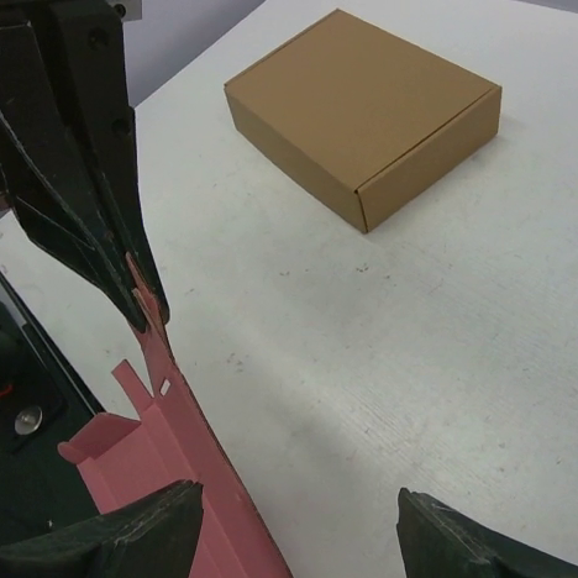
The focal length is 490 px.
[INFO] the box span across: 164 millimeters.
